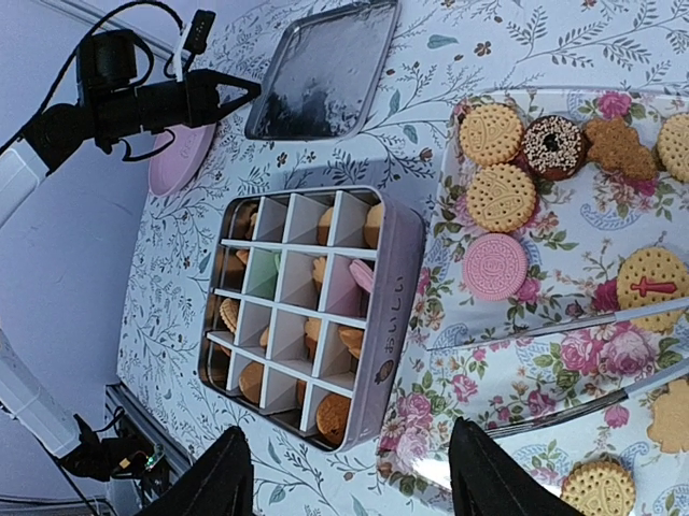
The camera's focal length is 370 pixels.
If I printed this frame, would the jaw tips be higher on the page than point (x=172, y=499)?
Yes.
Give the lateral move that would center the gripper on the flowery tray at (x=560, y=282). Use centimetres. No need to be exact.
Around 13 centimeters right.
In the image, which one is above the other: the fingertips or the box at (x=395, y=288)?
The box at (x=395, y=288) appears above the fingertips in the image.
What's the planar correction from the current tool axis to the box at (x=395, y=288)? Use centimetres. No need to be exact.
You'd move 3 centimeters right and 3 centimeters down.
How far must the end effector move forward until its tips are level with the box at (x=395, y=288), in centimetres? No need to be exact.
Something like 14 centimeters.
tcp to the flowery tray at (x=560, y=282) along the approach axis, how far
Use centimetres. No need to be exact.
11 centimeters or so.
